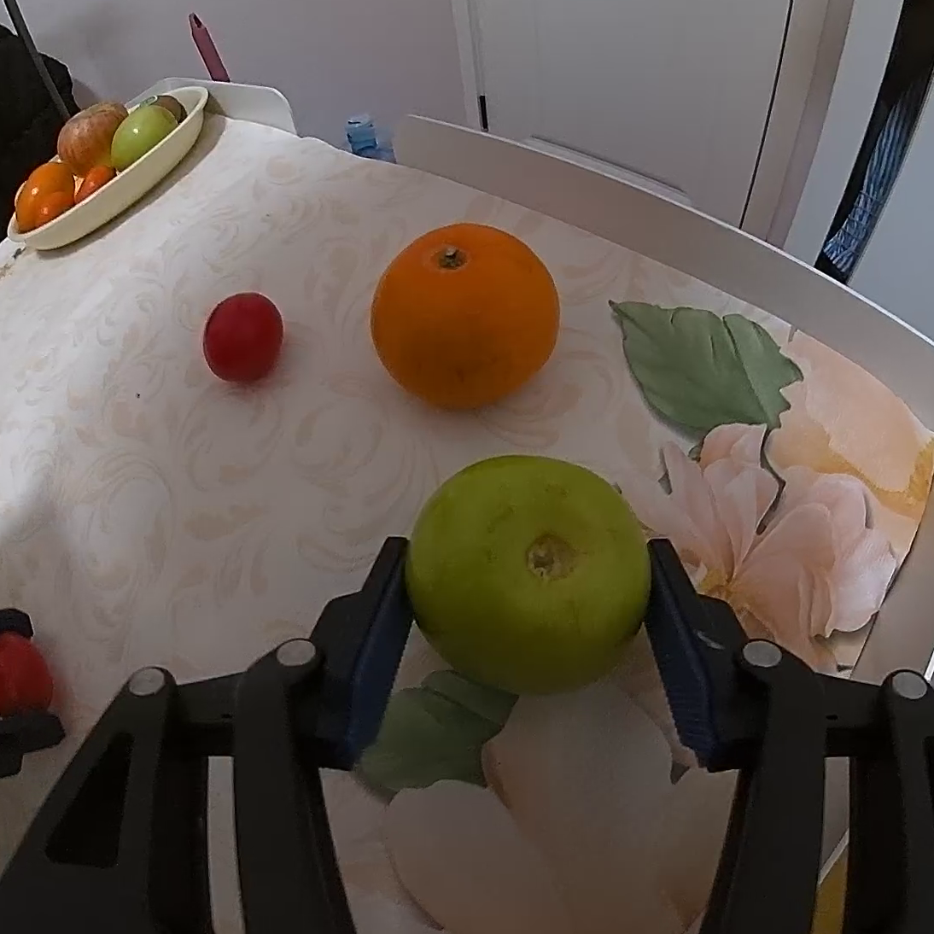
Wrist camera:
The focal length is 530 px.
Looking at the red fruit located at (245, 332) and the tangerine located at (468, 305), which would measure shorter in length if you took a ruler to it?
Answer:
The red fruit.
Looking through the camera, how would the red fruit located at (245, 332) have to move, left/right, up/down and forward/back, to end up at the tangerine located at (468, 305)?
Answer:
8.1 centimetres right, then 0.0 centimetres up, then 2.5 centimetres back.
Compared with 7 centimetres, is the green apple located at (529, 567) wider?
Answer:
No.
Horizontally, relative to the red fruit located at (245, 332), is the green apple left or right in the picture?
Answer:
Right.
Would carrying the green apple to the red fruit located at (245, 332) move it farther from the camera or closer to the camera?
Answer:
Farther.
